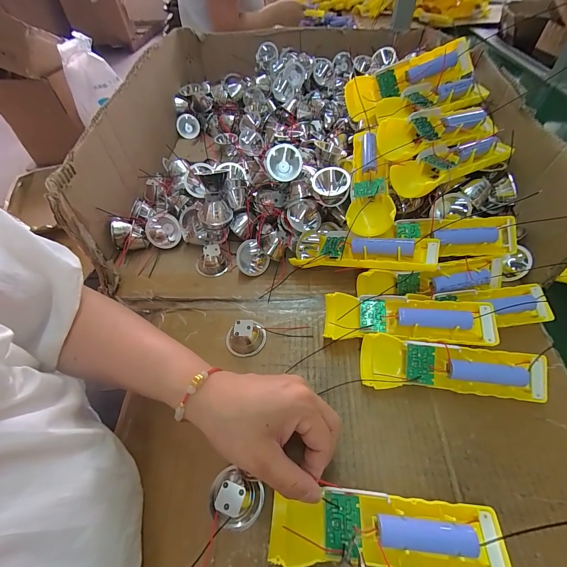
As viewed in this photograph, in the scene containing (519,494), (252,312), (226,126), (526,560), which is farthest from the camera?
(226,126)

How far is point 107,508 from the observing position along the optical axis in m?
0.192

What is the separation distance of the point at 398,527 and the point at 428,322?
0.162 m

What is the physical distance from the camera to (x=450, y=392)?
10.83 inches

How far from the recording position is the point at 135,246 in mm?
379

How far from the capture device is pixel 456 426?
0.260 m

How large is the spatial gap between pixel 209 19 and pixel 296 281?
0.760m

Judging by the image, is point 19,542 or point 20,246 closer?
point 19,542

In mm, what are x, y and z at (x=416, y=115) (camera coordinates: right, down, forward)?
(143, -181, 319)

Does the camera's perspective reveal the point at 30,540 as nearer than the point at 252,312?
Yes

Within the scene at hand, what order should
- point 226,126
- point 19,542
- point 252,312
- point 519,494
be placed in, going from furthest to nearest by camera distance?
point 226,126, point 252,312, point 519,494, point 19,542

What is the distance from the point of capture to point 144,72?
1.415 ft

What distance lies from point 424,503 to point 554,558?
0.291ft

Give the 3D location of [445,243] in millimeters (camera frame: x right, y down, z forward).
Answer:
(173, -43, 317)

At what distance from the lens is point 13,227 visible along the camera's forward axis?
0.717 feet

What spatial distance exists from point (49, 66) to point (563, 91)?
1.491 meters

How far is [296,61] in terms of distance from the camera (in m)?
0.525

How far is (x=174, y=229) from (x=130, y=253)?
0.208 ft

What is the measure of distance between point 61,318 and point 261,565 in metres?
0.240

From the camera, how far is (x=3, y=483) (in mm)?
151

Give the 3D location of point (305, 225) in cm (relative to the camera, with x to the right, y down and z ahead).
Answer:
(2.8, -7.3, 37.4)

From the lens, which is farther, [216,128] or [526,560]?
[216,128]

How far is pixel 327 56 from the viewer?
56.8cm
